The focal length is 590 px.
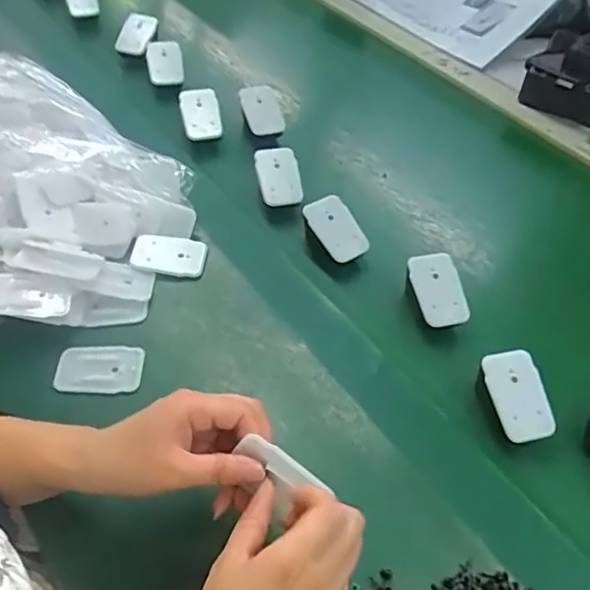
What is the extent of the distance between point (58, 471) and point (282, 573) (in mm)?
150

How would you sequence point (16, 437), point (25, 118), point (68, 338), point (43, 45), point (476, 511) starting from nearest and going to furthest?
1. point (16, 437)
2. point (476, 511)
3. point (68, 338)
4. point (25, 118)
5. point (43, 45)

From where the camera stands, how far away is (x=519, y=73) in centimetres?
74.2

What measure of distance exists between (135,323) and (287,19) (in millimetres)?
630

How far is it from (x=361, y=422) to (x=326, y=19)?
25.89 inches

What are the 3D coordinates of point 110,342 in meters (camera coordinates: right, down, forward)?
(-0.159, 0.041, 0.507)

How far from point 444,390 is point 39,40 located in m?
0.72

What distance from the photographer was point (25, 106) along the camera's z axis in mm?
566

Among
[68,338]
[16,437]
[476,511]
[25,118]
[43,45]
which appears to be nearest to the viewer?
[16,437]

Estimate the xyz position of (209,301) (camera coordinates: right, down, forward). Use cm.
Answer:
(-7.8, 0.6, 54.2)

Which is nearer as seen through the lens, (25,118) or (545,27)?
(25,118)

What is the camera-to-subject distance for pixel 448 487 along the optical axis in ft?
1.50

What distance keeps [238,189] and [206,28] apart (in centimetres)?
42.5

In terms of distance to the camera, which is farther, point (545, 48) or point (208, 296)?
point (545, 48)

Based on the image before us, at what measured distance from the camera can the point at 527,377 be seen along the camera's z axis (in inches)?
18.35

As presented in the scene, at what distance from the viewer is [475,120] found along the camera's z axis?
0.79 meters

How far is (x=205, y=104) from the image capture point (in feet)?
2.18

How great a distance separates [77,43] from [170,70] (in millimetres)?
170

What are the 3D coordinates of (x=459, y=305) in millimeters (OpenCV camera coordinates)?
(146, 9, 523)

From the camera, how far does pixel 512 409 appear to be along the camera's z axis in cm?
45.7

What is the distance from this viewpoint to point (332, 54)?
2.986ft

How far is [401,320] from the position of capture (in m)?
0.54

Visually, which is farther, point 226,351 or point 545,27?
point 545,27
